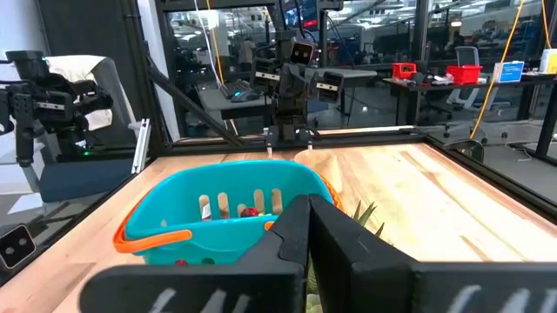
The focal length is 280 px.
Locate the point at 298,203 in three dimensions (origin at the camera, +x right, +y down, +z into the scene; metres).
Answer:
(0.005, 0.016, 0.096)

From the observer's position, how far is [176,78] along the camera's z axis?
3951 millimetres

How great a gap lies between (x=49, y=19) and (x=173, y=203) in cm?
334.6

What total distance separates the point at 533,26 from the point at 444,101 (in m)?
1.31

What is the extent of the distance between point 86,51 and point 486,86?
374.6cm

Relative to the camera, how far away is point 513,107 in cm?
356.1

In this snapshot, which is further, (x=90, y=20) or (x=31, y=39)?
(x=90, y=20)

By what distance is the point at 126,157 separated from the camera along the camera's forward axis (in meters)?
0.79

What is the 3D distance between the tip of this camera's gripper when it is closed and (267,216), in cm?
16.0

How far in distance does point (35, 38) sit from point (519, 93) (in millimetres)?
5396

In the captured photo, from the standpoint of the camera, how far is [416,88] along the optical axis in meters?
2.40

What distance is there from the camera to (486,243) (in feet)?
1.20

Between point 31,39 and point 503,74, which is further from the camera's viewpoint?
point 31,39

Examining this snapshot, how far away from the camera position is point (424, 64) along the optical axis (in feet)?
8.89

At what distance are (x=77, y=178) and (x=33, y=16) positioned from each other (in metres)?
2.91

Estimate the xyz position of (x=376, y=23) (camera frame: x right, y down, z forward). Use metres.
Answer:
(1.266, -1.831, 3.815)

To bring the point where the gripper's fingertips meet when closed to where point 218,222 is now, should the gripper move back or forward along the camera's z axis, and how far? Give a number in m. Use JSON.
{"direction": "forward", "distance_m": 0.149}

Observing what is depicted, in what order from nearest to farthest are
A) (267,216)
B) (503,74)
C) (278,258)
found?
(278,258) → (267,216) → (503,74)

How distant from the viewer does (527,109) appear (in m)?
3.54

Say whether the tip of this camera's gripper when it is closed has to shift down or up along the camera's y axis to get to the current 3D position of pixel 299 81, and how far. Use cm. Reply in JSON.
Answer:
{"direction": "up", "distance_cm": 17.0}

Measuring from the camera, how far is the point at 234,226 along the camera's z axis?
257 millimetres

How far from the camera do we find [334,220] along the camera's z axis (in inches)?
3.15

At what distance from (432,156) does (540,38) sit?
4089 mm

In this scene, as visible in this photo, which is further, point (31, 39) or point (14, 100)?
point (31, 39)

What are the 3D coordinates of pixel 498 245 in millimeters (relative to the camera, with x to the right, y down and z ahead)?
(276, 114, 358)

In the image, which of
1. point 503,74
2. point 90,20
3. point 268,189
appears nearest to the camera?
point 268,189

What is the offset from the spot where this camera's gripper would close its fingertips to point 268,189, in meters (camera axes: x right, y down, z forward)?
(-0.032, 0.028, 0.305)
